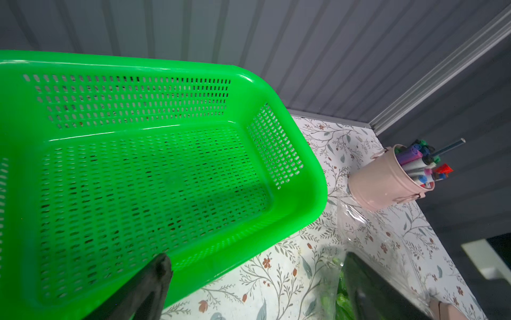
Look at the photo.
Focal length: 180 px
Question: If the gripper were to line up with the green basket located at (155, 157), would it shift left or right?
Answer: Pretty sure it's left.

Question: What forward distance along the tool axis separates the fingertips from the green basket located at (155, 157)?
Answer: Still 18.7 cm.

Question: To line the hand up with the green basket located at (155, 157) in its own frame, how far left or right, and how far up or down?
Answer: It's 15.4 cm to the left and 3.4 cm down.

